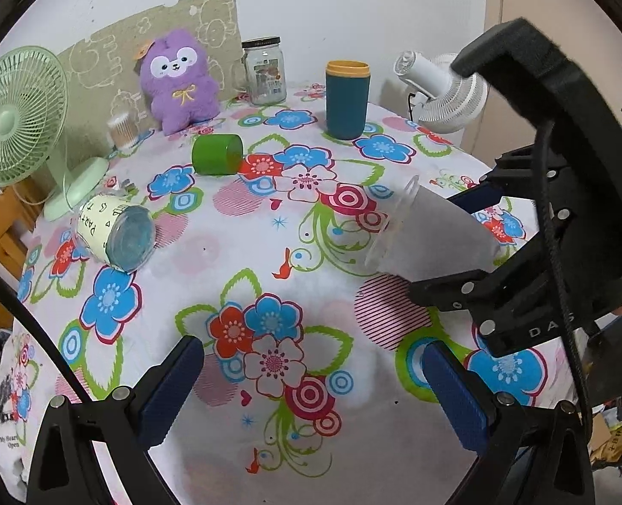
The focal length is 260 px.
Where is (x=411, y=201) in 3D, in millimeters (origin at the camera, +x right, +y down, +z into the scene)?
(62, -32, 153)

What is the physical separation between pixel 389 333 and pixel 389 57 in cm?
85.5

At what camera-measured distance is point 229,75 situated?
0.477m

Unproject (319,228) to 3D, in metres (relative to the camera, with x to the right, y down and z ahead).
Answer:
(0.008, -0.021, 0.232)

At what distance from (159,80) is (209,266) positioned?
396mm

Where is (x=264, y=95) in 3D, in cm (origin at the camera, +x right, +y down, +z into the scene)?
(-8.7, -29.6, 42.8)

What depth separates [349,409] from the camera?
0.453ft

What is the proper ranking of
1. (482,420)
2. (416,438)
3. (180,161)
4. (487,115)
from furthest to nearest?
(487,115)
(180,161)
(416,438)
(482,420)

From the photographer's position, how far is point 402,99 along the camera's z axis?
0.801 m

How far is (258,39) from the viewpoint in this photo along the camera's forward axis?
34.2 centimetres

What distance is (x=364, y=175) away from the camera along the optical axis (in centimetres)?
28.0

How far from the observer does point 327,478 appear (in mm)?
110

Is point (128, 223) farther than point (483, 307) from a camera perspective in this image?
Yes

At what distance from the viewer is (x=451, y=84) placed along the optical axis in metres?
0.560

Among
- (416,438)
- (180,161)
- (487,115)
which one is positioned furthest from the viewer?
(487,115)

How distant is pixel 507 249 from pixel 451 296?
15.5 cm

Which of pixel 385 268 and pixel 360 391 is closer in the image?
pixel 360 391

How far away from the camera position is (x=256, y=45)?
0.348 m

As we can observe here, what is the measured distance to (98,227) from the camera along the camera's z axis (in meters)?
0.169

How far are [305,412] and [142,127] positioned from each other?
604 mm

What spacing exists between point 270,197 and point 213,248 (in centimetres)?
7.9

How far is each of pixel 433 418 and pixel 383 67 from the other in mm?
894
